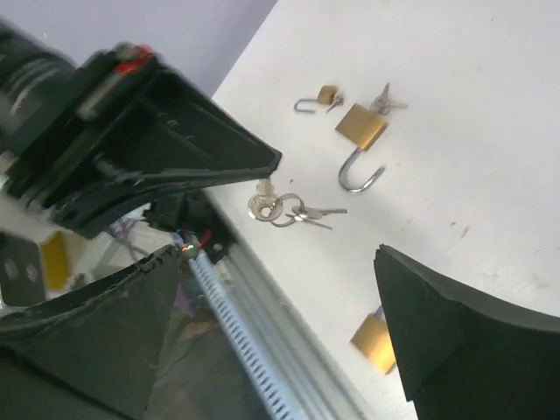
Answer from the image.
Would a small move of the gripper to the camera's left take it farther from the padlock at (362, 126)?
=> Yes.
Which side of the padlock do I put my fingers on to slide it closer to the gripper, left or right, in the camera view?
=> Right.
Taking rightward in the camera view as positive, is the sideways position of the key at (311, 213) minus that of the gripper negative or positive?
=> Positive.
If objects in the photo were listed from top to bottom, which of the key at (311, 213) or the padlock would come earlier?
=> The padlock.
